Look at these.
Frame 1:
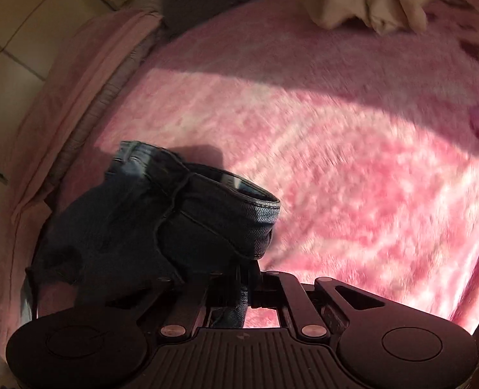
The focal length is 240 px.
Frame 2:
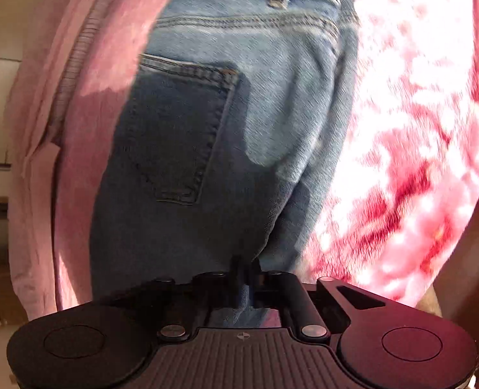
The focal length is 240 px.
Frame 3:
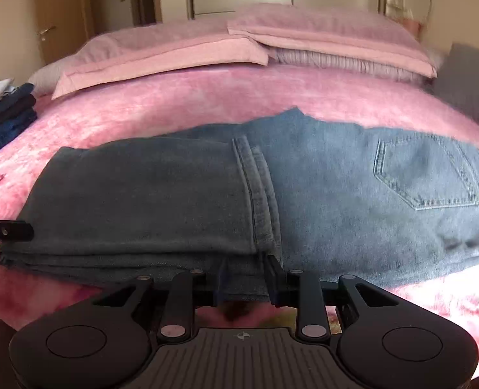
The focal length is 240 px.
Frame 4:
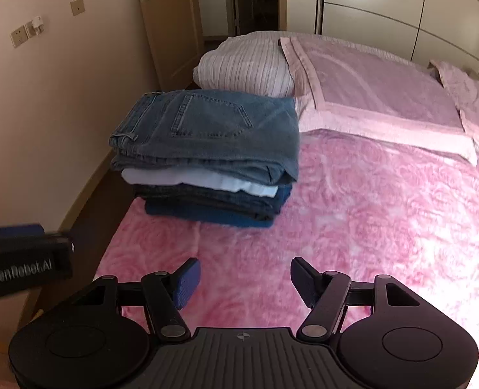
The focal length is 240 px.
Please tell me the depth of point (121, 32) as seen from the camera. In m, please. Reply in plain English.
1.073m or so.
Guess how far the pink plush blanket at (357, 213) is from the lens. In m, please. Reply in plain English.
It's about 0.502m away.
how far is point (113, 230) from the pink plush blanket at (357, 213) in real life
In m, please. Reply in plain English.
It's about 1.111m.
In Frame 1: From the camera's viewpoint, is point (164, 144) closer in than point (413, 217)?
No.
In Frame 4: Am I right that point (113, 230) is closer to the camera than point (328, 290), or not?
No.
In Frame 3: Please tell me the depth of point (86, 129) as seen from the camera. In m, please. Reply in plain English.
That's 0.415m.
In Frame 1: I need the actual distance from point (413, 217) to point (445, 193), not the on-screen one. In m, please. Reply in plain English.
approx 0.036m
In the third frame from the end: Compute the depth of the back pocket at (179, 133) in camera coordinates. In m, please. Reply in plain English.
It's 0.156m away.
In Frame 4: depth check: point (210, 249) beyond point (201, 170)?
Yes.
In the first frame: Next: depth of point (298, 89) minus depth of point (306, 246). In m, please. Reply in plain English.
Around 0.079m deeper.
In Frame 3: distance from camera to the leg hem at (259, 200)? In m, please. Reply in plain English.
It's 0.180m away.
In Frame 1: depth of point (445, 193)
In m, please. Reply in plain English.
Point (445, 193) sits about 0.133m away.
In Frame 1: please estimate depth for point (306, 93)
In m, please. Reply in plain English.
About 0.248m from the camera.
